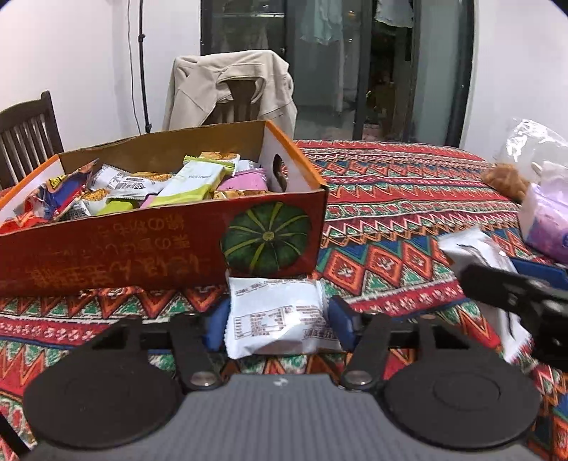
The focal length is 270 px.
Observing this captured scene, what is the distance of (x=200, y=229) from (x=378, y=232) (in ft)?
0.551

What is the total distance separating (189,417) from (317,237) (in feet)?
0.481

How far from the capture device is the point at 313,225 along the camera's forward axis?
0.172 m

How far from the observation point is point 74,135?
2.988ft

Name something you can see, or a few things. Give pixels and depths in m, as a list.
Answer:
- box (159, 244): 0.154 m
- tabletop (390, 198): 0.302 m

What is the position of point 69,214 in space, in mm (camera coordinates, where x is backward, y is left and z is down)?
(-208, 219, -23)

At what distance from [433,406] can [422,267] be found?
7.27 inches

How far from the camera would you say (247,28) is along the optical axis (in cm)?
145.7

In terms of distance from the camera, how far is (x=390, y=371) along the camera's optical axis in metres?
0.129

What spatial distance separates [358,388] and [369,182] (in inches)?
12.71

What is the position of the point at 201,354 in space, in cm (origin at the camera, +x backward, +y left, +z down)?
(-7.1, 2.4, 3.5)

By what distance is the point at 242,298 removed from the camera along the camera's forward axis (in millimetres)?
140

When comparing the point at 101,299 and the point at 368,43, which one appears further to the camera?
the point at 368,43

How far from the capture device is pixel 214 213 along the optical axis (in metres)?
0.150

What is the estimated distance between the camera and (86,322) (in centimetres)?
14.6

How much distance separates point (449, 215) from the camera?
0.276 metres

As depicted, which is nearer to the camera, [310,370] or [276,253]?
[310,370]

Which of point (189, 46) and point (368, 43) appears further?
point (368, 43)
